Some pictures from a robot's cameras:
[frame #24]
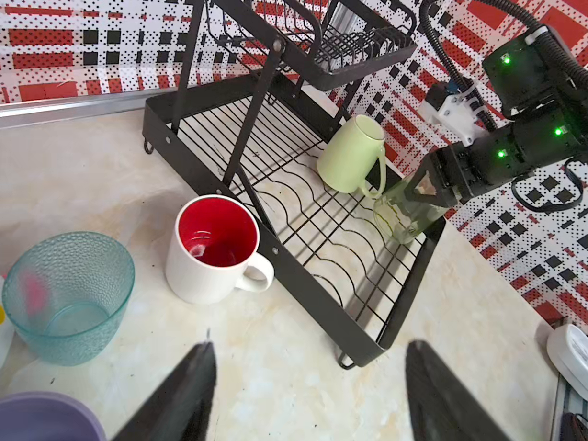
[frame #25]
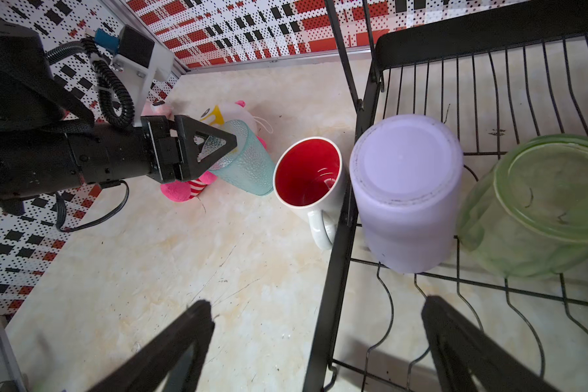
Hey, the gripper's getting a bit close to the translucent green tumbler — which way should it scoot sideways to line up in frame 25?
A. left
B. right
B

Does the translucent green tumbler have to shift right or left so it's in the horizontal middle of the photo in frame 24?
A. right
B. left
B

